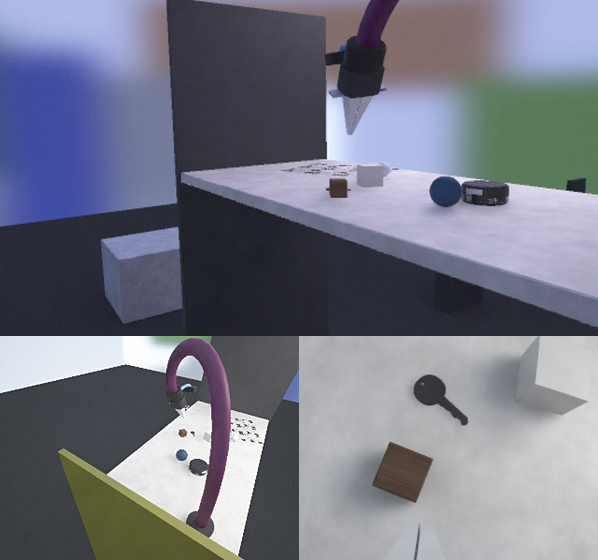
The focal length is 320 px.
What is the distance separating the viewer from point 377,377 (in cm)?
27.5

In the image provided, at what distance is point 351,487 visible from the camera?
0.842 ft

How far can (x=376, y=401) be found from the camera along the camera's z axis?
0.271 m

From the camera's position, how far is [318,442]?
0.259 m

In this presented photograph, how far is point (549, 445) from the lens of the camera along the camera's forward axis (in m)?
0.286

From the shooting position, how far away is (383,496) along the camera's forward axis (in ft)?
0.850

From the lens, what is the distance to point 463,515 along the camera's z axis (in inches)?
10.44

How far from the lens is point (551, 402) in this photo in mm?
269
